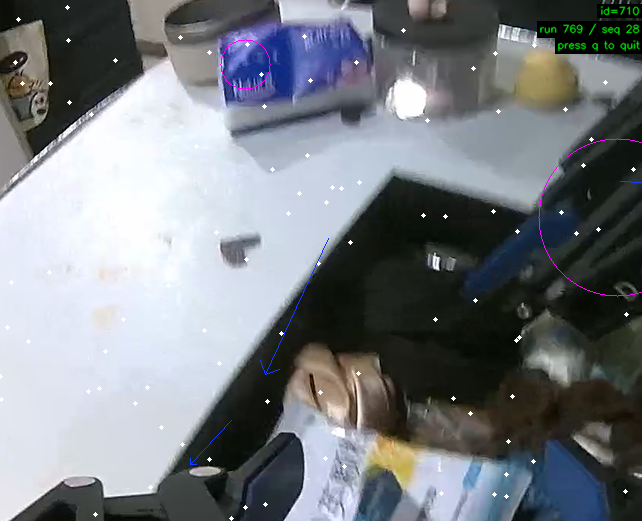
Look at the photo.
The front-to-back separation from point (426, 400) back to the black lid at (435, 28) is 15.4 centimeters.
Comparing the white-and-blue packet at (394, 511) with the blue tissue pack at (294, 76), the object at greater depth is the blue tissue pack.
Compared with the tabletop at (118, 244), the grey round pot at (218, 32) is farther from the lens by 9.7 centimeters.
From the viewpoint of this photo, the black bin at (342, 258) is 25.6 centimeters away.
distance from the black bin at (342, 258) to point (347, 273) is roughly 1.0 centimeters
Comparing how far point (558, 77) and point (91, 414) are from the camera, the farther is point (558, 77).
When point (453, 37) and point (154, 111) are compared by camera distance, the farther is point (154, 111).
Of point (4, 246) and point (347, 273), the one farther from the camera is point (4, 246).
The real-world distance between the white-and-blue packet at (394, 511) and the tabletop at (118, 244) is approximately 27.4 centimeters.
